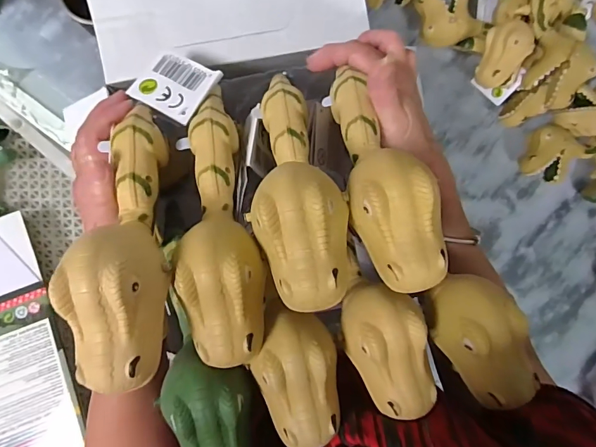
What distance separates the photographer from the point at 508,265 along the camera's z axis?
0.576 meters

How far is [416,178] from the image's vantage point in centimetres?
19.9

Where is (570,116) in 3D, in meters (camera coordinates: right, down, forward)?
(0.351, -0.138, 0.539)

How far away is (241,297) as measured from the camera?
0.663 ft

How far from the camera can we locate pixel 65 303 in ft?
0.568

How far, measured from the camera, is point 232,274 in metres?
0.196

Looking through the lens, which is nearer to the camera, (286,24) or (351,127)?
(351,127)

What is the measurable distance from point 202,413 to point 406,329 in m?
0.112

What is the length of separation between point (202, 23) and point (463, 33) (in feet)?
1.062

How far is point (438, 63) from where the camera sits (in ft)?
1.823

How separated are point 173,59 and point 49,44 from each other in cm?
31.7

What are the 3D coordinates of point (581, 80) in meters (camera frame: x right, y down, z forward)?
(0.310, -0.157, 0.457)

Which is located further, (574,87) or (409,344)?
(574,87)

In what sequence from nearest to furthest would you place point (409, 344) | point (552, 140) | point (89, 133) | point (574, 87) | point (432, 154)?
1. point (409, 344)
2. point (89, 133)
3. point (432, 154)
4. point (574, 87)
5. point (552, 140)

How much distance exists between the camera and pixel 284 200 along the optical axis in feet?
0.635

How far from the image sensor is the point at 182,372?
0.221 meters

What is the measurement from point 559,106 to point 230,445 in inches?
19.05

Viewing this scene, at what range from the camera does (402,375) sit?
223 mm

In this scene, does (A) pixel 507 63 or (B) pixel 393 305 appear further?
(A) pixel 507 63

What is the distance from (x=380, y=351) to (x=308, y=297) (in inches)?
2.11

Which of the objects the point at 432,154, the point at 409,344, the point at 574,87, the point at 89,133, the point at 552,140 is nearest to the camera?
the point at 409,344

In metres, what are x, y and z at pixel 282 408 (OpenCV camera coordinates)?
(-0.008, 0.097, 0.219)

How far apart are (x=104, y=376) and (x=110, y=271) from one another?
0.149 ft
